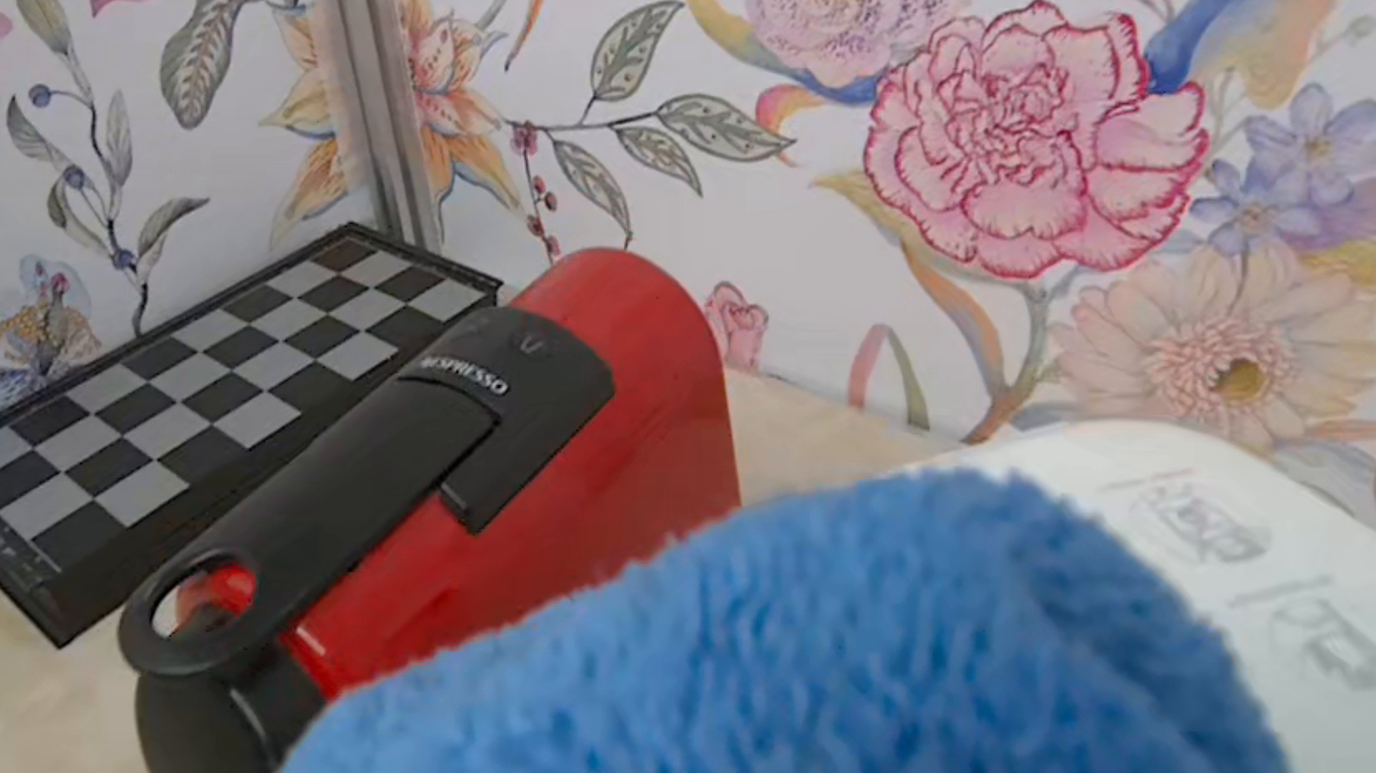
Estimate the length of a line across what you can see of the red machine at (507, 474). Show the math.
Actual size ≈ 20.6 cm
Endpoints: (140, 725), (711, 335)
Size in pixels = √((711 - 140)² + (725 - 335)²) = 691 px
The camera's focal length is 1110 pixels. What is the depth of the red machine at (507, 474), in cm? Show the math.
Depth = focal length · actual size / size in pixels = 1110 · 20.6 / 691 = 33.1 cm
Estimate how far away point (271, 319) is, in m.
0.722
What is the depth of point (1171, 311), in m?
0.522
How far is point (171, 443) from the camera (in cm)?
62.2
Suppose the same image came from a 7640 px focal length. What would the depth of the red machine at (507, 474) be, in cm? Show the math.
Depth = focal length · actual size / size in pixels = 7640 · 20.6 / 691 = 227.8 cm
